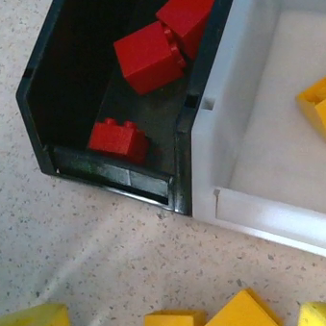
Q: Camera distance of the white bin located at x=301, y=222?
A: Approximately 0.201 m.
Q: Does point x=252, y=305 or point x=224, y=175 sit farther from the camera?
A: Point x=224, y=175.
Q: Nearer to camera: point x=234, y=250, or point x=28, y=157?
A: Point x=234, y=250.
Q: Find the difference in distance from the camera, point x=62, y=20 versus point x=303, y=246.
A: Approximately 0.047 m.
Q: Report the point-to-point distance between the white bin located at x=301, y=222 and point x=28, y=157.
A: Approximately 0.231 m.
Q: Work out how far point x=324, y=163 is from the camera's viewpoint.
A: Approximately 0.242 m.
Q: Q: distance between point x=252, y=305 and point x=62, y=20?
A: Approximately 0.215 m.
